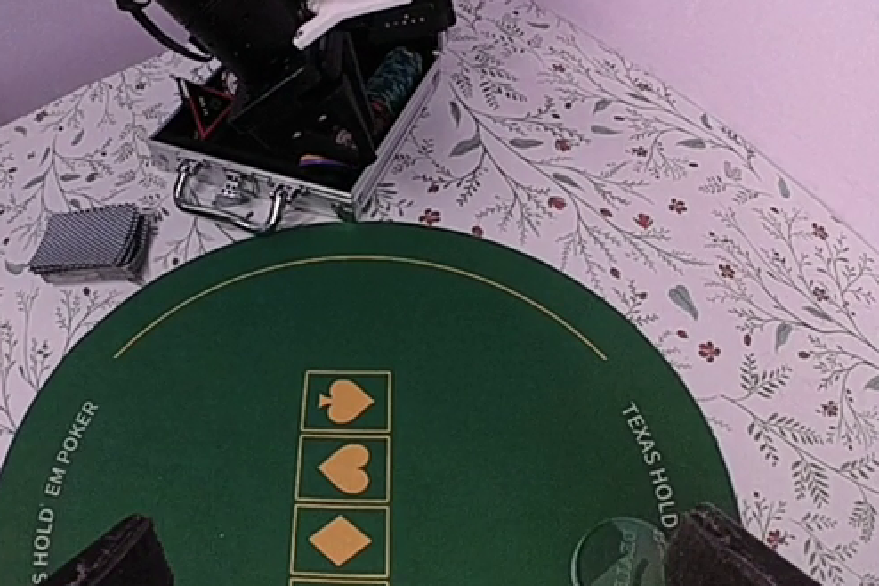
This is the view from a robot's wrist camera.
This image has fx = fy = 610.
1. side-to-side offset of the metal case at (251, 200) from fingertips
13.0cm to the left
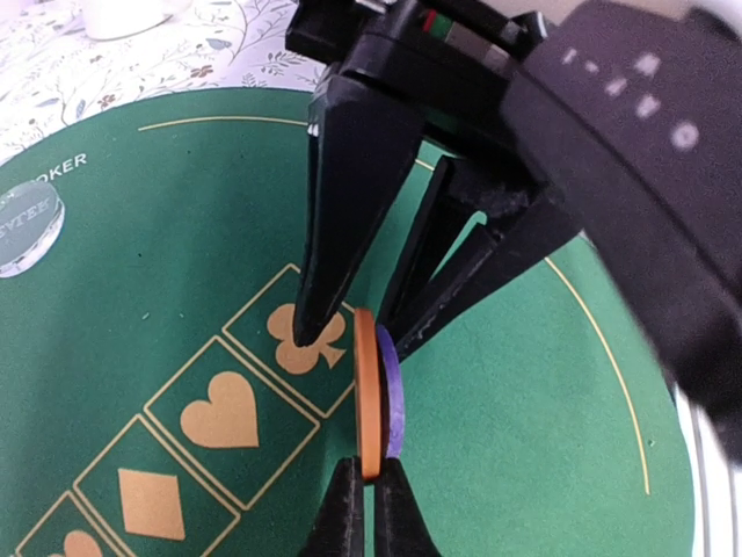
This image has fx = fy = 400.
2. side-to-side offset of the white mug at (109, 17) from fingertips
24.1cm to the left
